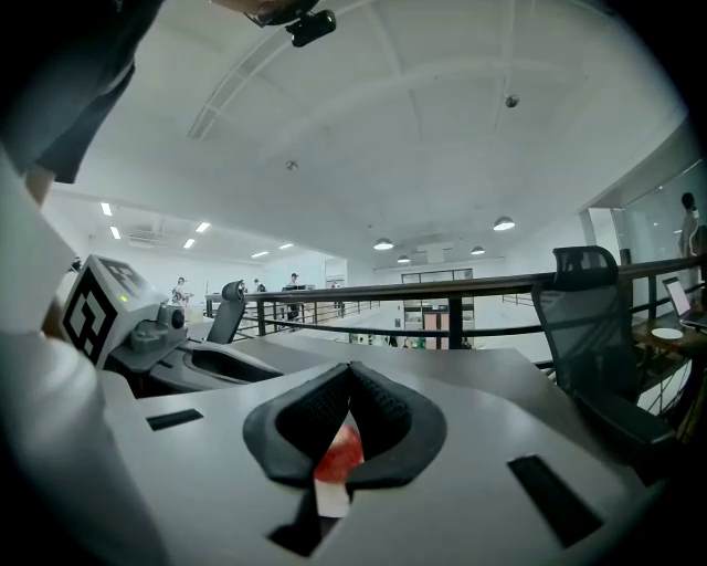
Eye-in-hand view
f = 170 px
The Euclidean distance from the surface at column 337, row 346 to the surface at column 417, row 181 measures 3.87 m.
The Euclidean distance from the surface at column 401, row 154 to the surface at column 284, row 363 measures 3.52 m.
The Euclidean distance from the surface at column 228, row 292 to the surface at column 267, row 202 measures 2.47 m.
From where the picture was taken, the surface at column 228, row 292 is about 1.14 m away.
The surface at column 417, row 181 has a depth from the camera of 3.29 m.
Relative to the camera, the surface at column 337, row 346 sits at a depth of 0.73 m.
Checking the surface at column 225, row 180 against the surface at column 401, row 154, the farther from the camera turns out to be the surface at column 401, row 154.
